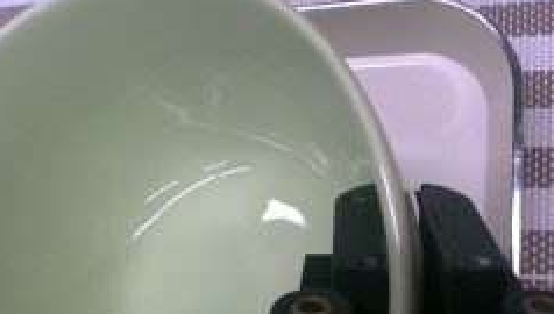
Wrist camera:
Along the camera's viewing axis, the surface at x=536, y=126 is 12.9 centimeters out.
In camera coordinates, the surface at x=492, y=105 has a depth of 13.0 centimeters.
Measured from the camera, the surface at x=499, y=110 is 12.4 centimeters away.
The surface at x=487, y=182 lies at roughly 12.5 centimeters from the camera.
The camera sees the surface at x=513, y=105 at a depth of 11.4 centimeters.
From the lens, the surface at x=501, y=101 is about 12.3 centimeters away.
